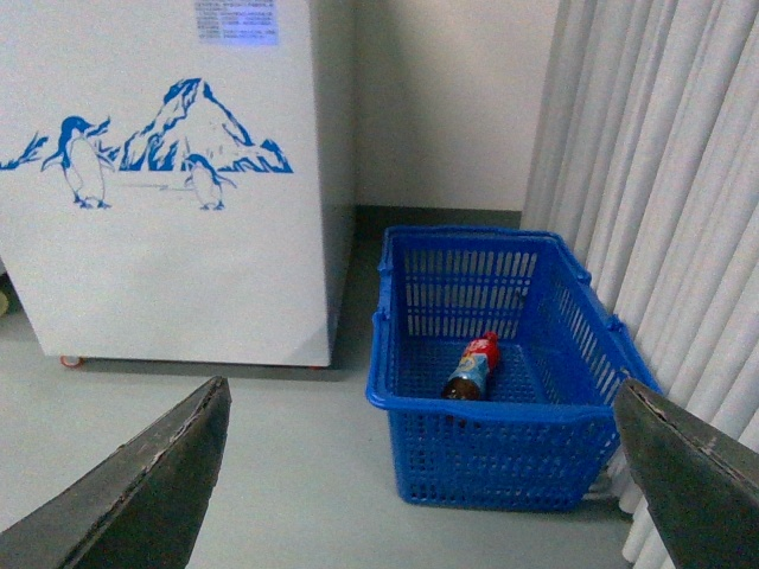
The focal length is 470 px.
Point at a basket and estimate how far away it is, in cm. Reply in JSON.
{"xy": [498, 464], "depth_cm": 59.9}
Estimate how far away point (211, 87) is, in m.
0.582
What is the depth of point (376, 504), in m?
0.681
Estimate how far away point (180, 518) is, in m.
0.082
